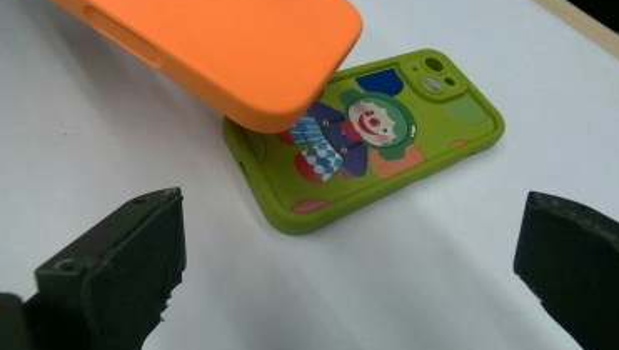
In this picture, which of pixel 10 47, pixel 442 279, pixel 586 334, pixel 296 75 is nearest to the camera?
pixel 586 334

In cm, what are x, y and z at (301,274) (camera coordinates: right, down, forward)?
(-0.3, 4.2, 15.2)

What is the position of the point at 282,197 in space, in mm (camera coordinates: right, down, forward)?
(-12, 10, 158)

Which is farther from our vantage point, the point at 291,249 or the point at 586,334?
the point at 291,249

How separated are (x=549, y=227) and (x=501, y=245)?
0.109 m

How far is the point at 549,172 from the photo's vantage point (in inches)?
8.20

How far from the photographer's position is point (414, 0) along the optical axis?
28.0cm

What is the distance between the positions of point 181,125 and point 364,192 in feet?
0.315

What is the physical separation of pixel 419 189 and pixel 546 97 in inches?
5.34

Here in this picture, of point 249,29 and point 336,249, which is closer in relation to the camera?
point 249,29

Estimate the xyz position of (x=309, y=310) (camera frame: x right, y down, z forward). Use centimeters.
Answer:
(0.0, 5.5, 14.5)

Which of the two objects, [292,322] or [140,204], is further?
[292,322]

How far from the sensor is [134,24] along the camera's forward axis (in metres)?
0.102

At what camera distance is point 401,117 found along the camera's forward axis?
0.196 m

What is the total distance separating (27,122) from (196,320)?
0.122 metres

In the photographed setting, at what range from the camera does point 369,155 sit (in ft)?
0.584

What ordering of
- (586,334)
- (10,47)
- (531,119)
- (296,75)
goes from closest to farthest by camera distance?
1. (586,334)
2. (296,75)
3. (10,47)
4. (531,119)

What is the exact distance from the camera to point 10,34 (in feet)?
0.631

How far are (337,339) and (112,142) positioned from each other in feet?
0.438

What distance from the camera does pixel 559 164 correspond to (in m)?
0.213

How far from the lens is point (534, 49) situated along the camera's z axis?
27.4 centimetres

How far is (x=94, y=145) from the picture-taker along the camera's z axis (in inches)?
6.58

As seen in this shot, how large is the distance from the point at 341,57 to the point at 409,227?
8.9 cm
